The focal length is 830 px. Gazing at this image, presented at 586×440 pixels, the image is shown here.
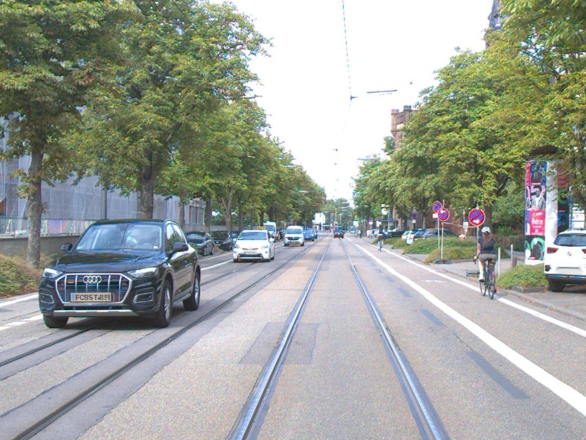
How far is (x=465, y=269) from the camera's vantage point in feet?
113

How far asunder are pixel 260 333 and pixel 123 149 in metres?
22.2

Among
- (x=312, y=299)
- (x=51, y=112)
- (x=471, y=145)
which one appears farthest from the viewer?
(x=471, y=145)

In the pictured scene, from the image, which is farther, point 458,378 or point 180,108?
point 180,108

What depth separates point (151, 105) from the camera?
113 ft

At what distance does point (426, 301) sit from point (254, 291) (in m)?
4.60

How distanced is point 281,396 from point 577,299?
13.5 metres

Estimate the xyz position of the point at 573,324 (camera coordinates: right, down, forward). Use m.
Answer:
(4.91, 1.74, 14.32)

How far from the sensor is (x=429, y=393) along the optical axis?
308 inches

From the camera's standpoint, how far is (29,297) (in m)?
19.6

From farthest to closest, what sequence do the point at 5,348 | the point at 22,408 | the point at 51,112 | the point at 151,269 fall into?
the point at 51,112, the point at 151,269, the point at 5,348, the point at 22,408

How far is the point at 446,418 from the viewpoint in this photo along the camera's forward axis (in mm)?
6751

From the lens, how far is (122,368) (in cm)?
926

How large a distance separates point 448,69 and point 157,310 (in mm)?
34282

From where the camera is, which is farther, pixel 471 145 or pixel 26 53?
pixel 471 145

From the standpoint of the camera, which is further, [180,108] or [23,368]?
[180,108]

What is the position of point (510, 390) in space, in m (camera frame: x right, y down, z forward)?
(2.11, 1.57, 7.94)

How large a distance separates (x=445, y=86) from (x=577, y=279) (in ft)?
85.1

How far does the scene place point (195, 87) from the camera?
3477 centimetres

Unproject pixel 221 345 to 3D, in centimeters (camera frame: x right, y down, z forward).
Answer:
(-94, 157, 1109)

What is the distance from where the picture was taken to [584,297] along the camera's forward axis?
19.8 meters

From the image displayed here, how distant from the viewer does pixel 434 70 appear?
46634mm

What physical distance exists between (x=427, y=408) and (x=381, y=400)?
1.42ft
